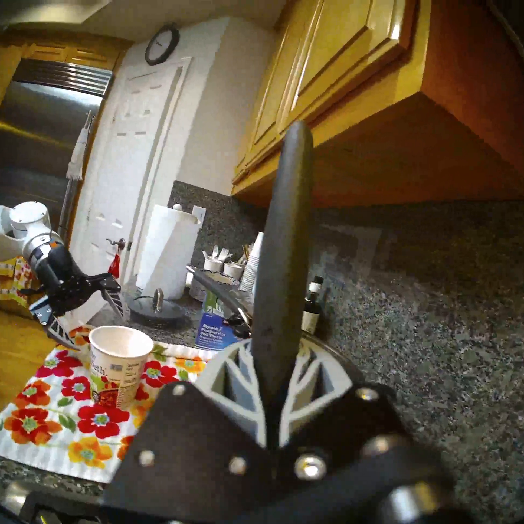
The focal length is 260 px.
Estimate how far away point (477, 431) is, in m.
0.318
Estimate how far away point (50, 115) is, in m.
1.689
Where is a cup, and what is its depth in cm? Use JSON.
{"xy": [123, 368], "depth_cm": 32.3}
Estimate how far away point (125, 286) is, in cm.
86.8
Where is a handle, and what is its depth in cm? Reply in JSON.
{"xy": [282, 277], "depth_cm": 8.8}
